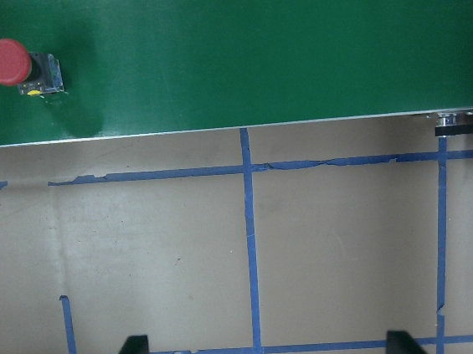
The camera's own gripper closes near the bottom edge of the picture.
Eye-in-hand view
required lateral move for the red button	left
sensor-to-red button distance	0.338 meters
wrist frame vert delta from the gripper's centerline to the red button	up: 0.158 meters
